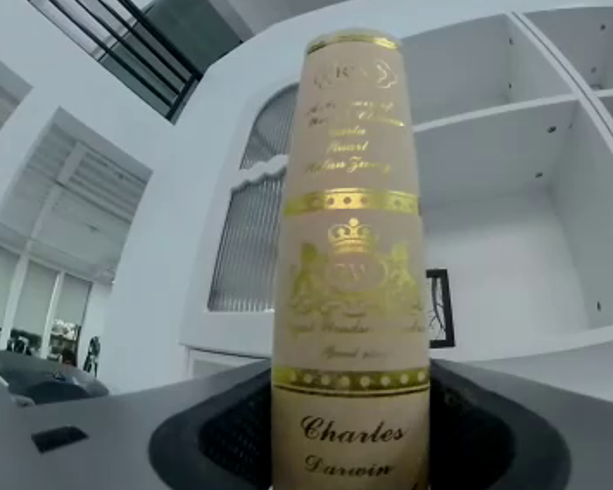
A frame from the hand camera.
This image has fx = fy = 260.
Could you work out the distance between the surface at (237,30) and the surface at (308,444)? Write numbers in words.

four hundred centimetres

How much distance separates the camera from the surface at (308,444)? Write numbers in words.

eight centimetres

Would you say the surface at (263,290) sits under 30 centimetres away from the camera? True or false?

false

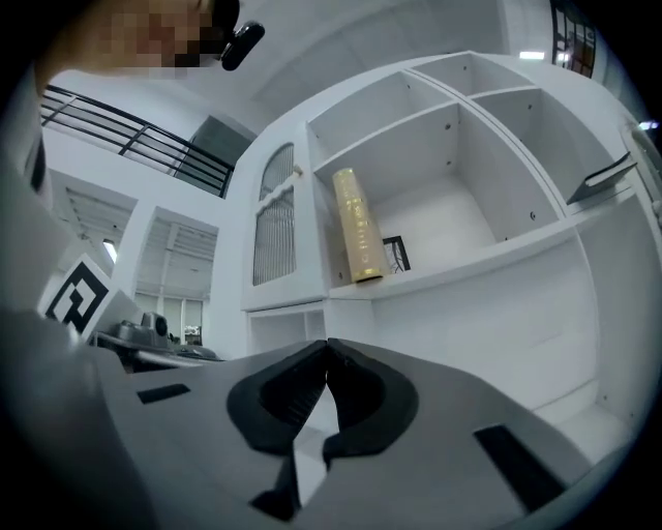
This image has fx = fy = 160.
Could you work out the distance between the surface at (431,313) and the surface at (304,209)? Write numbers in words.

forty-one centimetres

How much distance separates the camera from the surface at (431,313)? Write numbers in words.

thirty-five centimetres

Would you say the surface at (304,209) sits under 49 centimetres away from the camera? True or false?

true

